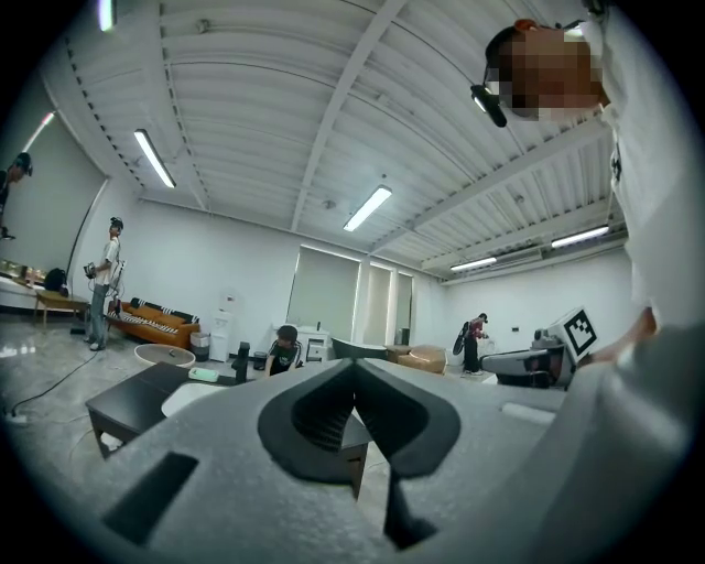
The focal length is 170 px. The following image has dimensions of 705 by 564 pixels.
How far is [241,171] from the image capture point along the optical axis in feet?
6.409

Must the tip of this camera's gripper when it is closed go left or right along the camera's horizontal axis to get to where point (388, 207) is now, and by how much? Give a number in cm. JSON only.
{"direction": "right", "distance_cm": 57.5}

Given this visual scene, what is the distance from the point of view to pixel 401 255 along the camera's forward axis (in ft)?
14.362

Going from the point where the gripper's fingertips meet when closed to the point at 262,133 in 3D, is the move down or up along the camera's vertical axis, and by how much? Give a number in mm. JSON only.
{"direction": "up", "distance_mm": 1686}

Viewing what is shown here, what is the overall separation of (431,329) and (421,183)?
4.341m

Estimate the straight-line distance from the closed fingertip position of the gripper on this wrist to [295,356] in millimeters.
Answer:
2136

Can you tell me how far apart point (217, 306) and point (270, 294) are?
1.069m

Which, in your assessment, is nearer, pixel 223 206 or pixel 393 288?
pixel 223 206

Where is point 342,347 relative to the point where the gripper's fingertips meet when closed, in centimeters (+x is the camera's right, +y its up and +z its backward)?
(-21.9, -131.9, -294.6)

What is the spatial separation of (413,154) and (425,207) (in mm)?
1020

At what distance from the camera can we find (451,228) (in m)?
2.833

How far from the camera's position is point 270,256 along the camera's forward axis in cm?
326.5

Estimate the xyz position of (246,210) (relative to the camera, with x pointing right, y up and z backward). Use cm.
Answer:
(-218.5, 134.8, -293.4)

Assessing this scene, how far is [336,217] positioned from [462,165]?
2224mm

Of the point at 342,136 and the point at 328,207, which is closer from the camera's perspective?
the point at 342,136

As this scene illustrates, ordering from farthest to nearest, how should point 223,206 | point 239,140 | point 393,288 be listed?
point 393,288 > point 223,206 > point 239,140

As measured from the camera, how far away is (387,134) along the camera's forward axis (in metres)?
1.402

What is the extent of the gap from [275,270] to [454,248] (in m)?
4.043

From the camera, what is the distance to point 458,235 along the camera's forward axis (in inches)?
117.81

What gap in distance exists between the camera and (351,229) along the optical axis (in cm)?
277.7

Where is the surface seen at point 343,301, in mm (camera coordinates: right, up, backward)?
(-232, -582, -3876)

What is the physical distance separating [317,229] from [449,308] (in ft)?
15.198

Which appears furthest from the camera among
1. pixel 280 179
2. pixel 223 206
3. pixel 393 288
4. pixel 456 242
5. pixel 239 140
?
pixel 393 288

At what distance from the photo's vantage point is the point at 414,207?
2.495m

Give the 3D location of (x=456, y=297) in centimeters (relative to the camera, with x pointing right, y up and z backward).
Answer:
(328.8, -67.9, -475.5)

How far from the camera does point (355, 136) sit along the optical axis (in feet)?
4.786
